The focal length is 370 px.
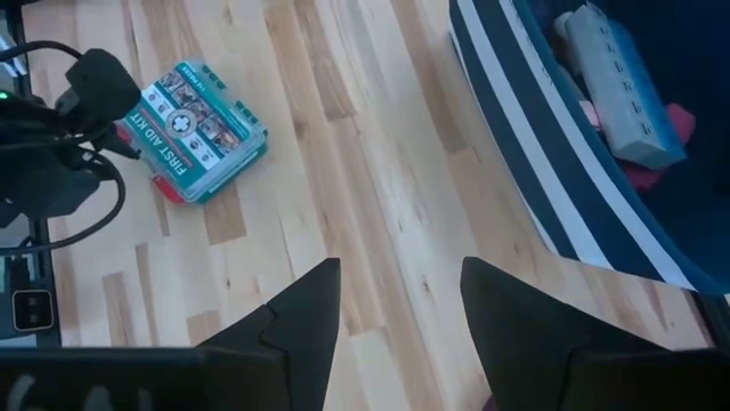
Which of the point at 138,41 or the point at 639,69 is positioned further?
the point at 138,41

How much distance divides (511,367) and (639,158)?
41.5cm

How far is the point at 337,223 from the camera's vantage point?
45.5 cm

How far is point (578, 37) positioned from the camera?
0.429 m

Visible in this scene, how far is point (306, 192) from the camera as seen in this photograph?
46.3cm

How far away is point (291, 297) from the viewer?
7.7 centimetres

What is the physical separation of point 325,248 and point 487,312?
0.371m

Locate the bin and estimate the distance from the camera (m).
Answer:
(559, 143), 0.269 m

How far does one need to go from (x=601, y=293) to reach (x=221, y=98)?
0.504 metres

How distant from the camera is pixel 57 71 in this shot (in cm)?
49.5

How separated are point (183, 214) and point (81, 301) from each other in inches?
5.99

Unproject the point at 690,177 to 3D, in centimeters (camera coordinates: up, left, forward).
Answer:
(3.8, -39.4, 44.4)

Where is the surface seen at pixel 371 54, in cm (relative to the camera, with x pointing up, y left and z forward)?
(21.1, -0.8, 50.4)

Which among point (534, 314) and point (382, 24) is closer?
point (534, 314)

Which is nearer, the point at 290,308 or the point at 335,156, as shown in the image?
the point at 290,308

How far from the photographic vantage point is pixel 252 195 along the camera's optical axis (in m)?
0.461

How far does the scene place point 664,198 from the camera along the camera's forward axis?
44.0 cm

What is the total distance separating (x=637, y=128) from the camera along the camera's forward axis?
36.8cm
